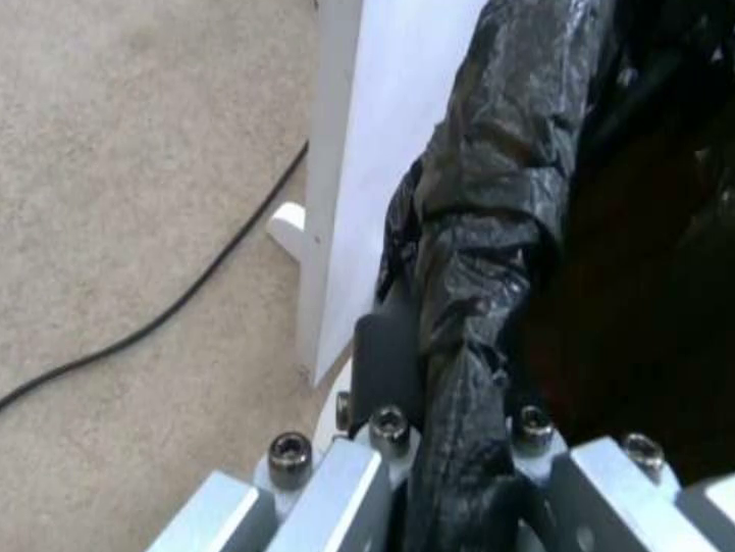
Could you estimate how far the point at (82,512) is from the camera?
Approximately 18.2 in.

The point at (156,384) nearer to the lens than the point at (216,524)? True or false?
false

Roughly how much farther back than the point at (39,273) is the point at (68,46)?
Just about 6.3 in.

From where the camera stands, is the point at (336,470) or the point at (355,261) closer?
Looks like the point at (336,470).

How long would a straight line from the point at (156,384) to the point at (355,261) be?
~9.7 in

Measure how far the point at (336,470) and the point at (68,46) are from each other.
~31.5 in

